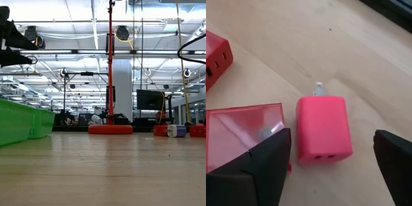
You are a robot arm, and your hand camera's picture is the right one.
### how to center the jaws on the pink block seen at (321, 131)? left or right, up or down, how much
left: 6 mm, up: 2 mm

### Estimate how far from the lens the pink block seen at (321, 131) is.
110 mm

